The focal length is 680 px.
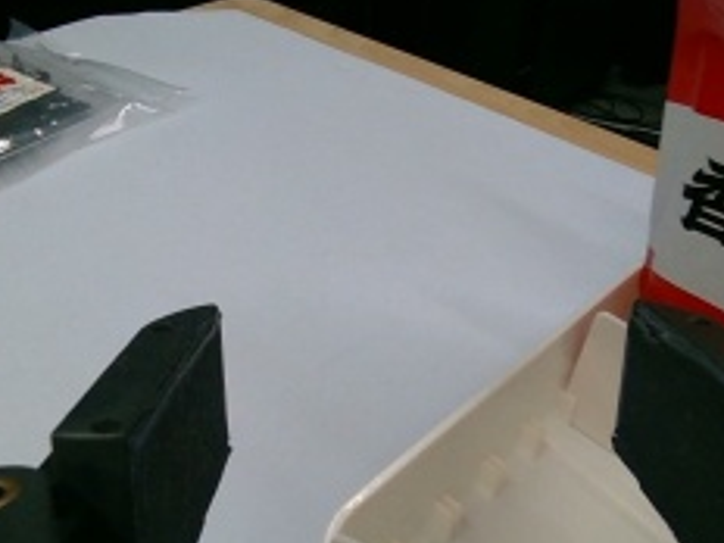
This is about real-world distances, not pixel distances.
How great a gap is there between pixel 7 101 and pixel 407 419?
1.147 ft

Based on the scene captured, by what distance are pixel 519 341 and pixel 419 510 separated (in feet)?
0.404

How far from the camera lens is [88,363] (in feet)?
0.978

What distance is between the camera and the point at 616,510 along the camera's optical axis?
0.243 meters

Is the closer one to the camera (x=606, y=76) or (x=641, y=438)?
(x=641, y=438)

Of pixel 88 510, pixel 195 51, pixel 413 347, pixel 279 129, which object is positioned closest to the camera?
pixel 88 510

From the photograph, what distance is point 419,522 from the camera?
0.717ft

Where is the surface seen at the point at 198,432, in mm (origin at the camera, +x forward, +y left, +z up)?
(84, 20, -20)

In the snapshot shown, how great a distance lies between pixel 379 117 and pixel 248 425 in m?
0.286

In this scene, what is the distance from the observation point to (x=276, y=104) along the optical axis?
0.503 m

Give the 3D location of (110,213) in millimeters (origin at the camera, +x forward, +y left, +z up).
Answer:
(388, 142, 33)

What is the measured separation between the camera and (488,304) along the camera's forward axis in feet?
1.106

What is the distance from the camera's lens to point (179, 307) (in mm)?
329

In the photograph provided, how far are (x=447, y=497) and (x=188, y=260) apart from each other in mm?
195

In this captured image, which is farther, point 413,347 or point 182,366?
point 413,347

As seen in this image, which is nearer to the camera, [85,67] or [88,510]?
[88,510]

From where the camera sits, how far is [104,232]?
374 mm

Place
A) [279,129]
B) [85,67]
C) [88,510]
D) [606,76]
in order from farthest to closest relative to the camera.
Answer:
1. [606,76]
2. [85,67]
3. [279,129]
4. [88,510]

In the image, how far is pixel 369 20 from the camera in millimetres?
1665

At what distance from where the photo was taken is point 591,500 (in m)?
0.246

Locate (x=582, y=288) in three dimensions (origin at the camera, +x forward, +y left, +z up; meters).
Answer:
(0.349, -0.114, -0.009)

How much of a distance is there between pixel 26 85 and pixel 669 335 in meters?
0.486

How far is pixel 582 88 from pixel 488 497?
1950mm
